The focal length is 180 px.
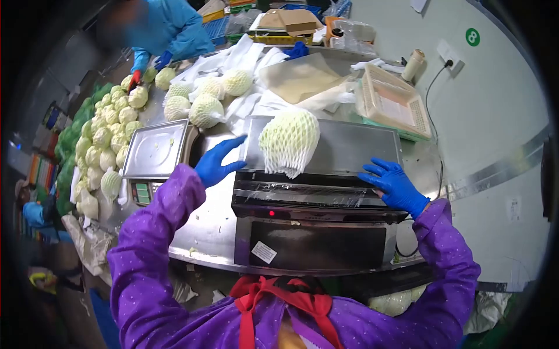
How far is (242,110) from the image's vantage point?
69.6 cm

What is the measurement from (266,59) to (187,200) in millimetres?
782

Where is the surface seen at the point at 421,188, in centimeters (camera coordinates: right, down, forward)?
(59.7, 5.4, 58.9)

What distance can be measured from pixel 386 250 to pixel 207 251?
0.591 m

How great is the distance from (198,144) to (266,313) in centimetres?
65.2

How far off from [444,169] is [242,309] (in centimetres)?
95.5

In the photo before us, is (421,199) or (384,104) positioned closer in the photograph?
(421,199)

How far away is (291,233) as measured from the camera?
46.7 cm

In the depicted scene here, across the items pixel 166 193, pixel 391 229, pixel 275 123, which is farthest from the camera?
pixel 391 229

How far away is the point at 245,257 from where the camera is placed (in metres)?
0.459

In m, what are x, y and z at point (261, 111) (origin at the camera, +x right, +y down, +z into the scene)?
(-0.084, -0.271, 0.711)

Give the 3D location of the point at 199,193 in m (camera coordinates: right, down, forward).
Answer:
(-0.159, 0.035, 0.324)

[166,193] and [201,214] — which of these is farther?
[201,214]

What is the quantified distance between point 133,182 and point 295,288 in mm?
727

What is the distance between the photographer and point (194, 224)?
581 mm

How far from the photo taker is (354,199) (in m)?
0.424

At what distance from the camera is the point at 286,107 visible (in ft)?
2.018

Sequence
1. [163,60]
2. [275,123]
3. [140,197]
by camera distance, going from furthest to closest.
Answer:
[163,60] > [140,197] > [275,123]

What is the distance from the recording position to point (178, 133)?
586 mm

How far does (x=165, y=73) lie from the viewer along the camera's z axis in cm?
71.1

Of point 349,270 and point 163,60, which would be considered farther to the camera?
point 163,60

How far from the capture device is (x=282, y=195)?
440mm

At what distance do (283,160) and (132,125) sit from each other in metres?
0.797
